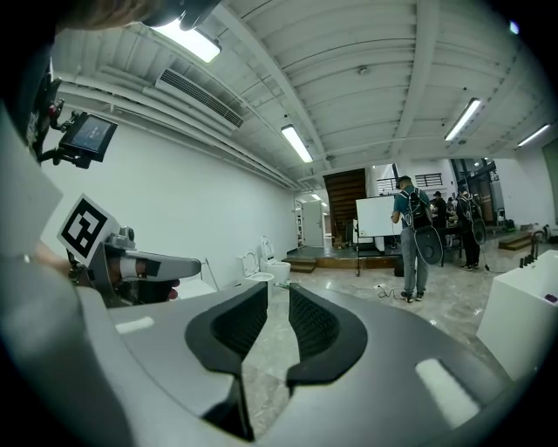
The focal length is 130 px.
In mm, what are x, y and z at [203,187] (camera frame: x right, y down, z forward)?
(-1216, -495, 1920)

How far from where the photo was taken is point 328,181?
3.971 meters

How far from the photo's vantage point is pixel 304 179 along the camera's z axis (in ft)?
11.963

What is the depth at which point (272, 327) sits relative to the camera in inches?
48.10

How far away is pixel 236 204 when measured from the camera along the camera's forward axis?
252.4cm

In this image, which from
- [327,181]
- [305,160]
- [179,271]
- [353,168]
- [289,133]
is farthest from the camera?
[327,181]

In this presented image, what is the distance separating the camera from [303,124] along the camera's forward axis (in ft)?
6.262

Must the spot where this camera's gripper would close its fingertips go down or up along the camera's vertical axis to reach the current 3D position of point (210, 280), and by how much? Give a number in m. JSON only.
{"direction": "down", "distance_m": 0.950}

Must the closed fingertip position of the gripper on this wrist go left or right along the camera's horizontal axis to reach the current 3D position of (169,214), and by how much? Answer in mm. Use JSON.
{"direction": "left", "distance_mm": 1436}

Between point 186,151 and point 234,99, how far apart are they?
41.41 inches

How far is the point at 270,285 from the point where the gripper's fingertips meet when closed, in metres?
2.008

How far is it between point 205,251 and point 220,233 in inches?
15.60

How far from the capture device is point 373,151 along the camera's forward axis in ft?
8.507

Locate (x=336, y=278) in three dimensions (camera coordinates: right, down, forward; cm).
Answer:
(119.6, 126.0, 245.6)

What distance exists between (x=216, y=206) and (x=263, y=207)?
1.353 m

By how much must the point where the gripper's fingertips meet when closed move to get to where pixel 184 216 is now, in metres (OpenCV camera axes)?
(-1.330, -0.069, 1.517)

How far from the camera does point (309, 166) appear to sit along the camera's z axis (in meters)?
3.466

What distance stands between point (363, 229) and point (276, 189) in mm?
2576

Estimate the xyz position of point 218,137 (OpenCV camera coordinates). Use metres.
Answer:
(-0.886, -1.174, 1.645)

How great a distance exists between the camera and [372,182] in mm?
3065

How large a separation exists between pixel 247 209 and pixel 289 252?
225.7 centimetres

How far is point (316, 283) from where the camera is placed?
2378 millimetres

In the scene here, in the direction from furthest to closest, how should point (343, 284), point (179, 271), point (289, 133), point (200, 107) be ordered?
1. point (343, 284)
2. point (289, 133)
3. point (200, 107)
4. point (179, 271)

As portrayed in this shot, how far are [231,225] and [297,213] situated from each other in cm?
380.5

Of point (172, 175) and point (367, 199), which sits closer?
point (172, 175)

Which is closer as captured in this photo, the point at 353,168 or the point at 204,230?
the point at 204,230

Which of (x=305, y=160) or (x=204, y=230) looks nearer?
(x=204, y=230)
